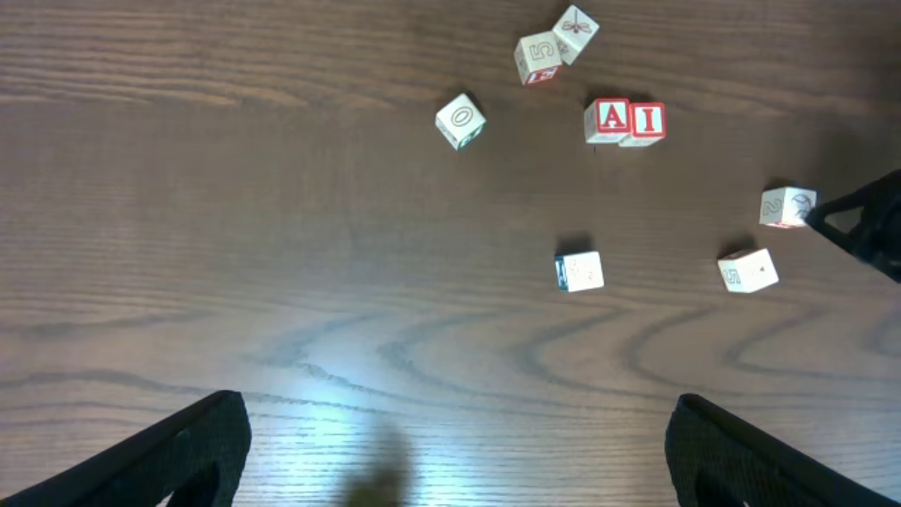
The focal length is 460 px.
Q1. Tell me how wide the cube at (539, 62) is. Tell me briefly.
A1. The cube at (539, 62): about 1.4 inches.

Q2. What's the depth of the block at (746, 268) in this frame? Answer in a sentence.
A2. It's about 15.3 inches away.

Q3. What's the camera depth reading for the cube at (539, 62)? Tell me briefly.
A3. Close to 15.0 inches.

